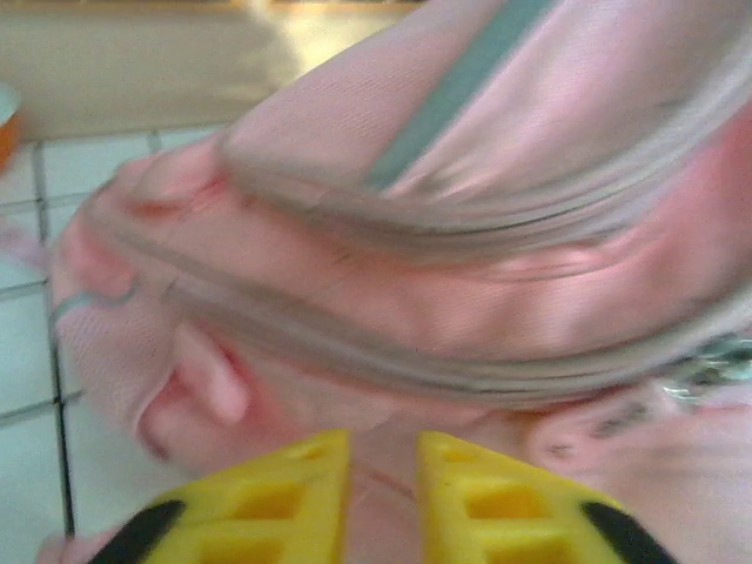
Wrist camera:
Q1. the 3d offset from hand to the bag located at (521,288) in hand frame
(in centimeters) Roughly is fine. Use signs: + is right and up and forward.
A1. 3, 2, 3

